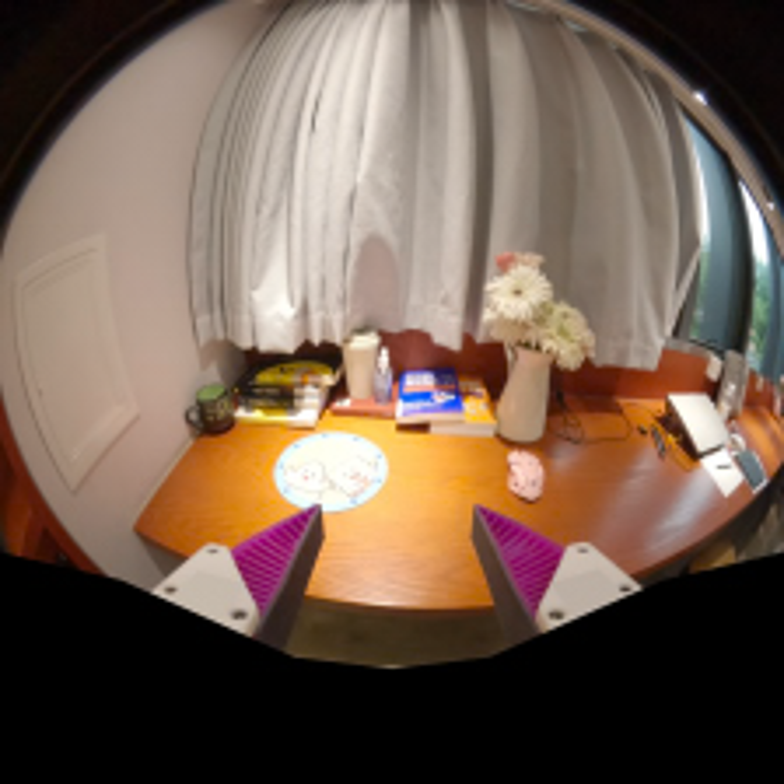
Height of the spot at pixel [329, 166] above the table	553 mm
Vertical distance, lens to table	417 mm
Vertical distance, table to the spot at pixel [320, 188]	508 mm
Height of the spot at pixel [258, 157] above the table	601 mm
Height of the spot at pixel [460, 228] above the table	427 mm
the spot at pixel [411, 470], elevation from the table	0 mm
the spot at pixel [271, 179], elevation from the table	545 mm
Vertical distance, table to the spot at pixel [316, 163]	562 mm
